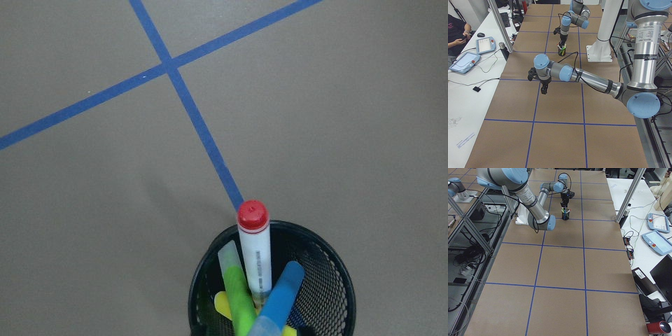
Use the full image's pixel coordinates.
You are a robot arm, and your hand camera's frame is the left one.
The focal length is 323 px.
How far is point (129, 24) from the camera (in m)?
0.296
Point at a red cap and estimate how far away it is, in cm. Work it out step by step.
Location: (252, 214)
Endpoints: (237, 215), (268, 215)
Apparent size = 268 − 237 = 31 px
Physical size ≈ 1.4 cm
Depth = focal length × physical size / apparent size = 323 × 1.4 / 31 = 14.6 cm
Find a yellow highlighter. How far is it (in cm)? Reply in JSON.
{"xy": [223, 304], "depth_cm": 22.0}
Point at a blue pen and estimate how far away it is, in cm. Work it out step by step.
Location: (276, 302)
Endpoints: (268, 297), (291, 309)
Apparent size = √((291 − 268)² + (309 − 297)²) = 26 px
Physical size ≈ 1.5 cm
Depth = focal length × physical size / apparent size = 323 × 1.5 / 26 = 18.6 cm
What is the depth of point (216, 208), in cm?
27.5
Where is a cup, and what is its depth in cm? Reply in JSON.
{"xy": [336, 266], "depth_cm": 18.0}
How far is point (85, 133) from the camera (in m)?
0.280
